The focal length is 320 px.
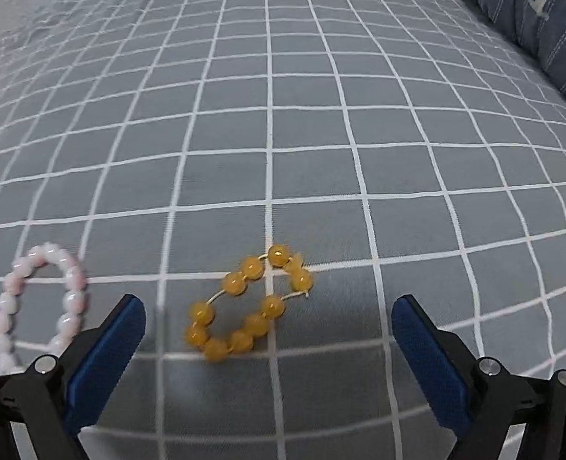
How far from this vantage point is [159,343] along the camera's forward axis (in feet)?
0.406

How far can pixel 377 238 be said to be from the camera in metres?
0.149

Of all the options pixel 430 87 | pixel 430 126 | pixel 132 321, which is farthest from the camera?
pixel 430 87

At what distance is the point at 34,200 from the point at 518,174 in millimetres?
318

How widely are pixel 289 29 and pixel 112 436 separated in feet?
1.074

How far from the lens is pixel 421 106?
7.79 inches

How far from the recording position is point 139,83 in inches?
8.24

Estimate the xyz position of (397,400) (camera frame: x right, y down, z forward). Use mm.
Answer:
(49, 74, 115)

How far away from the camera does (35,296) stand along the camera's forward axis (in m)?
0.126

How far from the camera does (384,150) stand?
0.579ft

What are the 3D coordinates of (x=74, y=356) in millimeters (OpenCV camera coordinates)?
(-56, 36, 67)

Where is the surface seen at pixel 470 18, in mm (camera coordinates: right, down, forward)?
(274, -297, 317)

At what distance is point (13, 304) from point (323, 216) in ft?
0.572

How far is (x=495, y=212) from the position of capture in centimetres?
15.4

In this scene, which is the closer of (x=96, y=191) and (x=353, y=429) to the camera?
(x=353, y=429)

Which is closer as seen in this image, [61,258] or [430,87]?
[61,258]

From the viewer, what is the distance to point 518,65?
264 mm

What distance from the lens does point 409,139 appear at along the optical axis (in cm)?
18.1

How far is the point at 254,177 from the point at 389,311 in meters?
0.096

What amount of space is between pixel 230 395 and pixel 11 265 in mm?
145

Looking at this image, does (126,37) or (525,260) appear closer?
(525,260)

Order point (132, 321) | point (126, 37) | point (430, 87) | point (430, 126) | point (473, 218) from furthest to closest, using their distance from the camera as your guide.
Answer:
point (126, 37) > point (430, 87) > point (430, 126) > point (473, 218) > point (132, 321)
